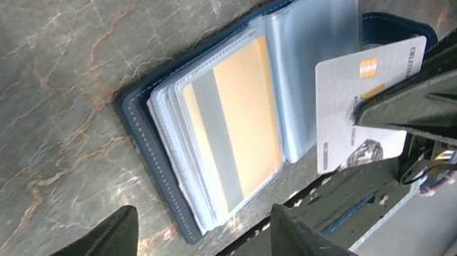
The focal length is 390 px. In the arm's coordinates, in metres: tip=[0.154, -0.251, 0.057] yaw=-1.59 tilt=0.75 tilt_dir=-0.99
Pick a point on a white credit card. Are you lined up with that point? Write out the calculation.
White credit card: at (338, 102)
Going straight down, the gripper lands at: (137, 165)
Offset right in the picture ≈ 0.097 m
Offset up in the picture ≈ 0.021 m
Picture right, in the arm's axes = (cos(yaw), sin(yaw)) = (cos(-1.59), sin(-1.59)) = (-0.019, -1.000)
Picture up, in the arm's axes = (-sin(yaw), cos(yaw)) = (1.000, -0.019)
Move = offset right · picture right + offset up · picture up = 0.097 · (-0.019, -1.000) + 0.021 · (1.000, -0.019) = (0.019, -0.097) m
New position = tip + move = (0.154, -0.251) + (0.019, -0.097) = (0.173, -0.348) m
Length of the move = √(0.019² + (-0.097)²) = 0.099 m
Lined up (within 0.02 m)? 0.099 ≥ 0.02, so no
